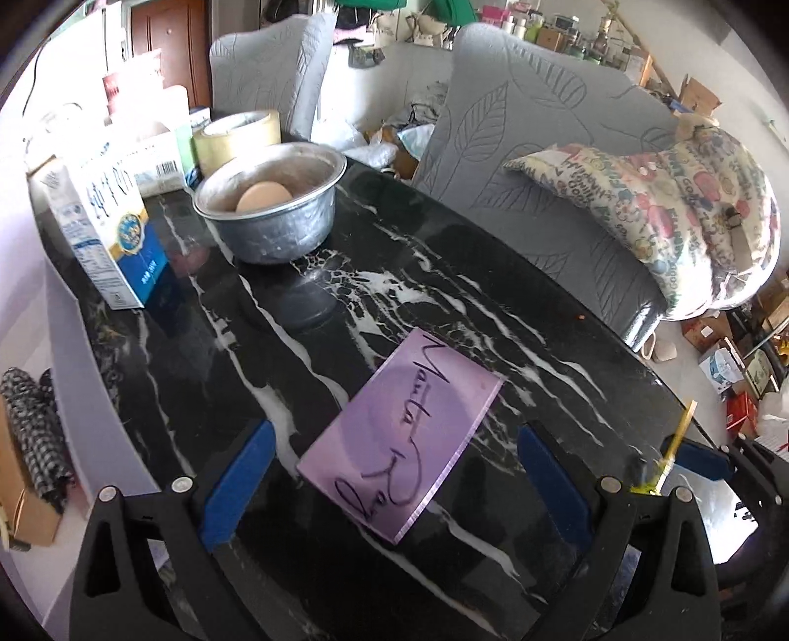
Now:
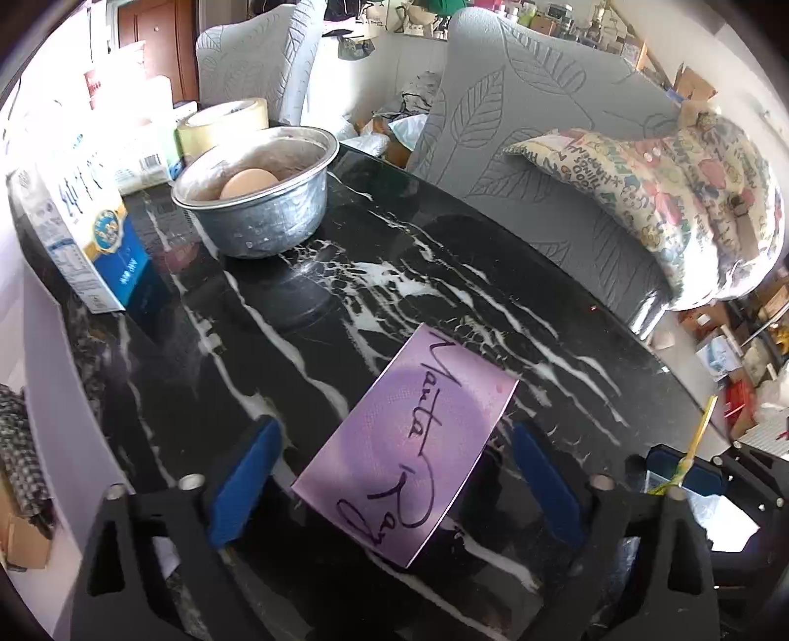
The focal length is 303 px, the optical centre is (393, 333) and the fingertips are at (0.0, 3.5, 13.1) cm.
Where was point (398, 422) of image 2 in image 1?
[391, 412]
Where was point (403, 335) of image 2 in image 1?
[400, 338]
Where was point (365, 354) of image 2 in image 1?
[365, 354]
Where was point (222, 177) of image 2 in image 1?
[238, 189]
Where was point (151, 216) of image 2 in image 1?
[168, 220]
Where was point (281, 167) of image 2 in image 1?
[294, 181]
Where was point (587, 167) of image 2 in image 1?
[582, 182]
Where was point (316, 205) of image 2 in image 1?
[325, 219]
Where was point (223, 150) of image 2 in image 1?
[239, 163]
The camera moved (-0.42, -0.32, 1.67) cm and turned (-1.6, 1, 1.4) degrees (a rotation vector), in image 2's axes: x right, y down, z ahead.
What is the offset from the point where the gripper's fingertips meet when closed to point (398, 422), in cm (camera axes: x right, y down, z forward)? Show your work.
Match in image 1: (391, 412)
Lens distortion: small
Without the rotation = (391, 412) rotated by (1.6, -1, -1.4) degrees = (388, 403)
Shift in y = 403 - 422 = -19 px
Pixels from centre = 403 - 333 = 70 px
Depth = (focal length * move down - pixels from centre * move ahead) / shift = (303 * (-0.32) - 70 * 1.67) / (-19) = (-96.96 - 116.9) / (-19) = -213.86 / (-19) = 11.3 cm
Right of the camera = (x - centre x) * depth / focal length = (398 - 393) * 11.3 / 303 = 0.2 cm
Down from the camera = (y - centre y) * depth / focal length = (422 - 333) * 11.3 / 303 = 3.3 cm
Offset = (right, down, depth) - fingertips = (0.2, 3.3, 11.3) - (0.0, 3.5, 13.1) = (0.2, -0.2, -1.8) cm
Is that point where the fingertips would close? yes
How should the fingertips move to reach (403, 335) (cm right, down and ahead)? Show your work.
Match in image 1: (400, 338)
Lens distortion: small
Without the rotation = (400, 338) rotated by (1.6, -1, -1.4) degrees = (395, 329)
Shift in x = 395 - 403 = -8 px, too small to triangulate
Depth by eye ≈ 14.9 cm
Right of the camera = (x - centre x) * depth / focal length = (403 - 393) * 14.9 / 303 = 0.5 cm
Down from the camera = (y - centre y) * depth / focal length = (335 - 333) * 14.9 / 303 = 0.1 cm
Offset = (right, down, depth) - fingertips = (0.5, 0.1, 14.9) - (0.0, 3.5, 13.1) = (0.5, -3.4, 1.8) cm
Is that point where the fingertips would close? no
